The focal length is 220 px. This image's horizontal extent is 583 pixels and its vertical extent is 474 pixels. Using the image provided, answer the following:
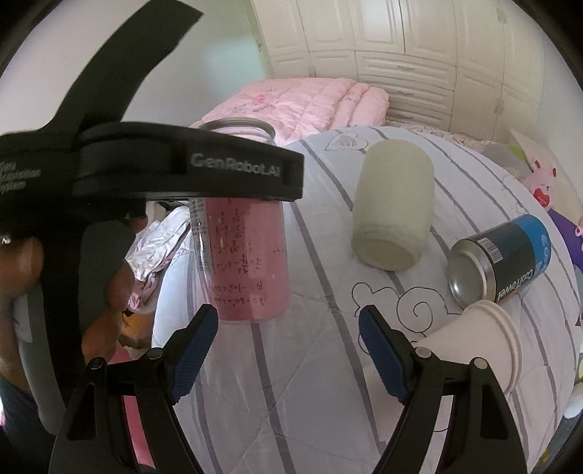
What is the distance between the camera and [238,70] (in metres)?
2.174

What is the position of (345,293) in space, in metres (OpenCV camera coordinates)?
(0.048, 0.036, 0.180)

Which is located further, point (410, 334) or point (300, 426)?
point (410, 334)

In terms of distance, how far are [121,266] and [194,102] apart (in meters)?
2.766

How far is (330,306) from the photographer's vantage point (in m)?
0.176

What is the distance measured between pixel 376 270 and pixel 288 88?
1291mm

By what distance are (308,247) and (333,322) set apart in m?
0.078

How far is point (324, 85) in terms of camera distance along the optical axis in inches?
39.98

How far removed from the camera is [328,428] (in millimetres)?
120

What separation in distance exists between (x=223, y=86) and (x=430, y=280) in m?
3.003

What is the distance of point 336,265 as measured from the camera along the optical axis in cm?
19.7

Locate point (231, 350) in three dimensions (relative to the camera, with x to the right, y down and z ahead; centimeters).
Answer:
(-4.6, 8.2, 16.8)

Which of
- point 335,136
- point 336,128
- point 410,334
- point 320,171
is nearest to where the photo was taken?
point 410,334

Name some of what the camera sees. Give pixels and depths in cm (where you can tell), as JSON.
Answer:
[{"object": "blue can", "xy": [499, 263]}, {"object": "frosted pale-green cup", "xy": [394, 215], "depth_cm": 14.6}, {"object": "striped tablecloth", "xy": [313, 365], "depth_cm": 15.1}]

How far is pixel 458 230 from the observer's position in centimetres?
18.8

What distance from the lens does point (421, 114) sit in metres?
1.312

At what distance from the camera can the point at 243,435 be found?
0.407 ft

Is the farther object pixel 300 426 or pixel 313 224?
pixel 313 224
